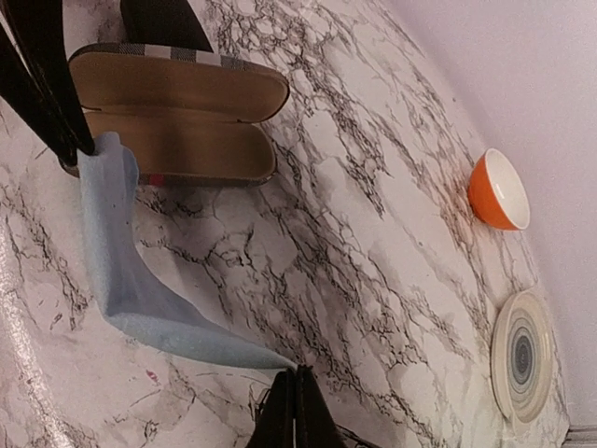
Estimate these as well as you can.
the point at x=292, y=105 distance from viewpoint	305 mm
lens-to-point at x=140, y=232 distance	200 mm
nearer the camera, the point at x=354, y=195 or the point at x=167, y=105	The point at x=167, y=105
the point at x=491, y=115 depth value	478 mm
depth at the point at x=82, y=64	152 mm
